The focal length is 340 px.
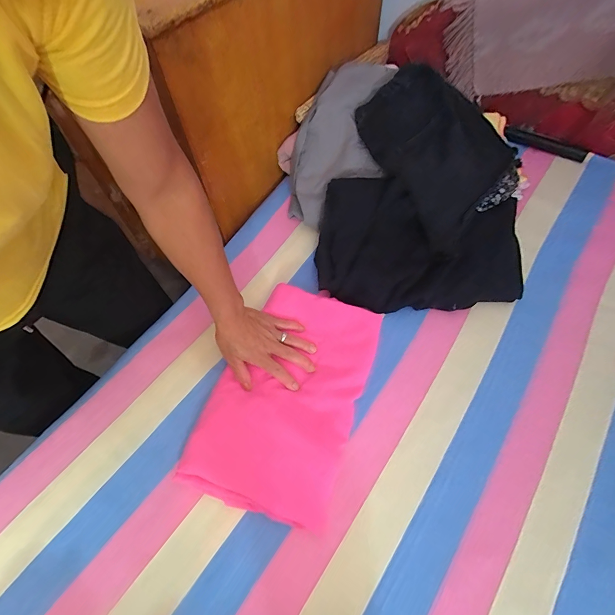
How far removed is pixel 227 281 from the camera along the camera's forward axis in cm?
44.4

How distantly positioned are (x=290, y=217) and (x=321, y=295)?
0.18 meters

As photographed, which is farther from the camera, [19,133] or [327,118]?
[327,118]

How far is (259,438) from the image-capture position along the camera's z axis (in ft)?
1.44

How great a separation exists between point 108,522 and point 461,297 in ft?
1.86

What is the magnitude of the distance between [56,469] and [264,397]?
0.29 meters

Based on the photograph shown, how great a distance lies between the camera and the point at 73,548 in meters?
0.39

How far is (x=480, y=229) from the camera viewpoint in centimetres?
54.4

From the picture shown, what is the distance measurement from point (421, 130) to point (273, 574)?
2.153 feet

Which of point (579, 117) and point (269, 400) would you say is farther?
point (579, 117)

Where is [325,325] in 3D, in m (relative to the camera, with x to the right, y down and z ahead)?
(0.028, 0.028, 0.520)

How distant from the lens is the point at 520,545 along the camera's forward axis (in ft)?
1.32

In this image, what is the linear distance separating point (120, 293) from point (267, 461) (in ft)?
1.06

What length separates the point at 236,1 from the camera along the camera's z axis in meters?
0.44

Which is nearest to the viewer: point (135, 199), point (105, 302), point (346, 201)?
point (135, 199)

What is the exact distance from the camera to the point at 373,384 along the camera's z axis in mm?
478

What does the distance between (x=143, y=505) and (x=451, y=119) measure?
29.56 inches

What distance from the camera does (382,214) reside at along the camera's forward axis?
0.52 meters

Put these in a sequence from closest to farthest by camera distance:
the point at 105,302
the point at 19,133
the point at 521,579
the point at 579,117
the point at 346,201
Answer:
the point at 19,133
the point at 521,579
the point at 105,302
the point at 346,201
the point at 579,117

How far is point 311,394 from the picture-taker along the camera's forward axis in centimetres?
48.0

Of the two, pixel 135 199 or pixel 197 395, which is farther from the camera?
pixel 197 395

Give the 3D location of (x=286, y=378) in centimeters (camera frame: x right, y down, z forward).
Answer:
(-3.1, 10.1, 48.3)

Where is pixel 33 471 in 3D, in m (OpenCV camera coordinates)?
(-0.354, 0.211, 0.435)
